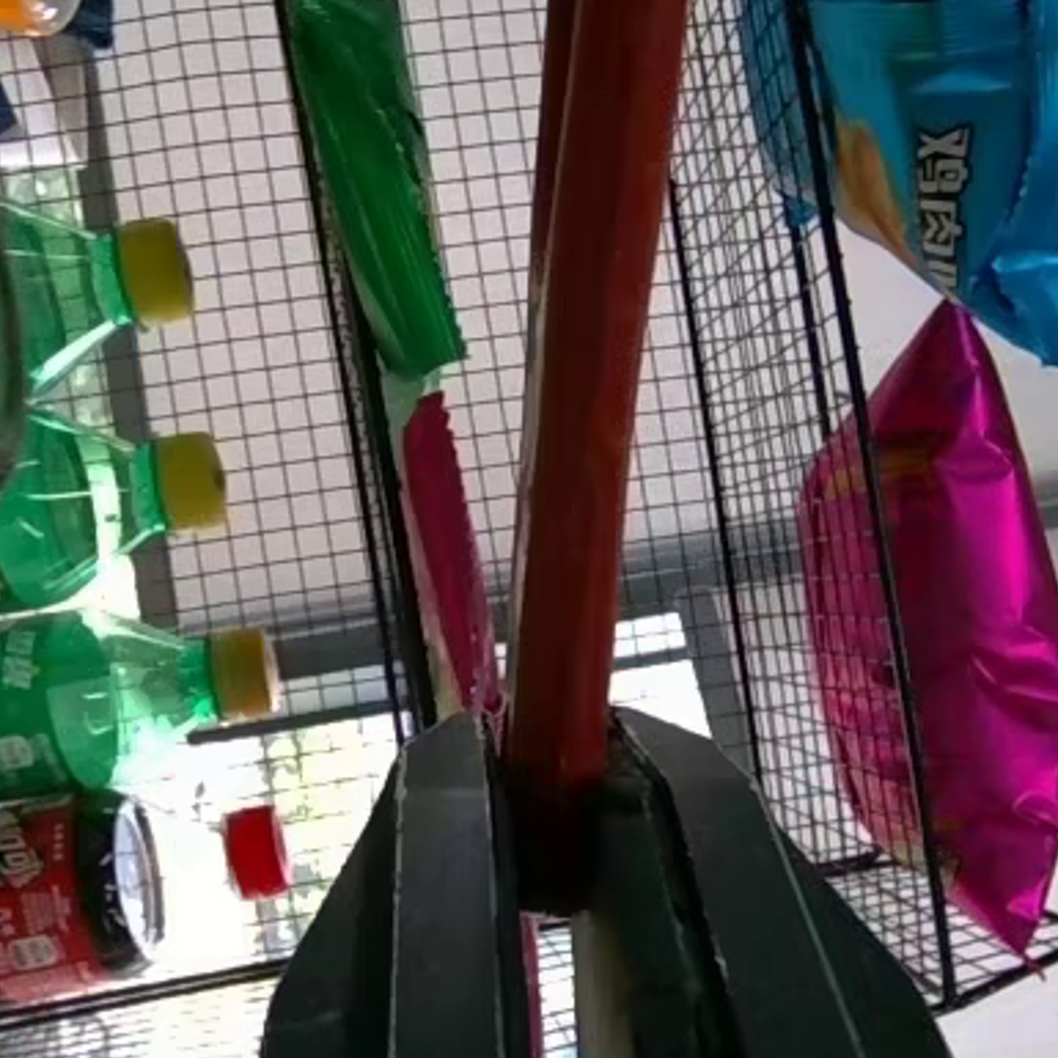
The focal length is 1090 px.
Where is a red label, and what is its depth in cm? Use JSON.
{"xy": [20, 891], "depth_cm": 32.4}
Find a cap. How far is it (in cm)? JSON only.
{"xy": [254, 831], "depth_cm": 34.0}
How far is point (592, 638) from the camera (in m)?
0.077
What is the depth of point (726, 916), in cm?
6.8
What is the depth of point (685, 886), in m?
0.072
